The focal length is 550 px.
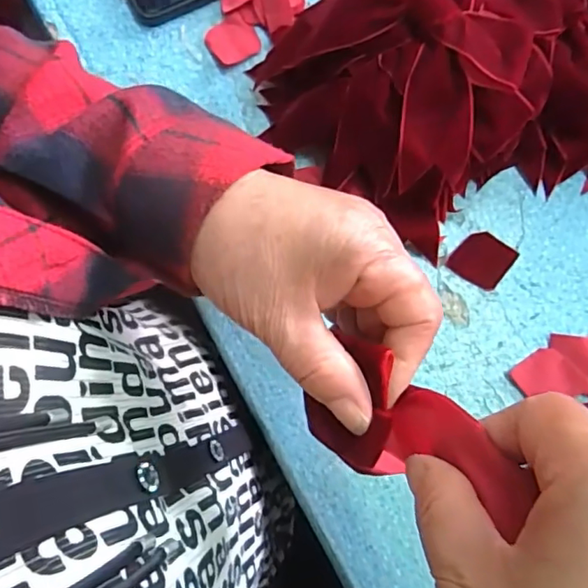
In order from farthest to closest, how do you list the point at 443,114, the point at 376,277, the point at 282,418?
the point at 282,418
the point at 443,114
the point at 376,277

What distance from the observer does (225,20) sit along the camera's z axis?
1.266 ft

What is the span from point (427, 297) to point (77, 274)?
0.133m

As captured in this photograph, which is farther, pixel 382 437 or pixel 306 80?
pixel 306 80

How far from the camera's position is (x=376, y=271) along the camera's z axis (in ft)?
0.673

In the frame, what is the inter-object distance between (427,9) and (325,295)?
0.183 metres

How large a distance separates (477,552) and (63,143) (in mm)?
197

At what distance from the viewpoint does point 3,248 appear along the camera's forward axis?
0.558 feet

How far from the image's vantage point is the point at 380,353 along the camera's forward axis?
0.212 meters

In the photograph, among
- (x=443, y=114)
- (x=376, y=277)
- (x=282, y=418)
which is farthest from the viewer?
(x=282, y=418)

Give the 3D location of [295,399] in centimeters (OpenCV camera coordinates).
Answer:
(0.1, 6.5, 34.2)

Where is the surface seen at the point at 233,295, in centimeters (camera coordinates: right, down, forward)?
(-2.3, 0.0, 21.0)

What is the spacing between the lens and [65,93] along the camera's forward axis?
0.722ft

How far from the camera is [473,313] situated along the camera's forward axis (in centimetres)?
35.1

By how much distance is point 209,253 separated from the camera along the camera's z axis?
209 mm

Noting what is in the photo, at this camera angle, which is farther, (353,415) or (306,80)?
(306,80)

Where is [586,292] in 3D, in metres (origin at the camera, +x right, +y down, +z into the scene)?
(0.188, -0.001, 0.354)

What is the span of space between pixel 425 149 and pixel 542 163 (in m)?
0.110

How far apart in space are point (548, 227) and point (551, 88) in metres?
0.087

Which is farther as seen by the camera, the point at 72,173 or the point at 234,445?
the point at 234,445

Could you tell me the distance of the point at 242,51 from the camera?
0.381 metres

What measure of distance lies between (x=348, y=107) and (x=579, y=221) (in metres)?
0.170

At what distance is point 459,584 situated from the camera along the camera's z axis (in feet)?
0.467
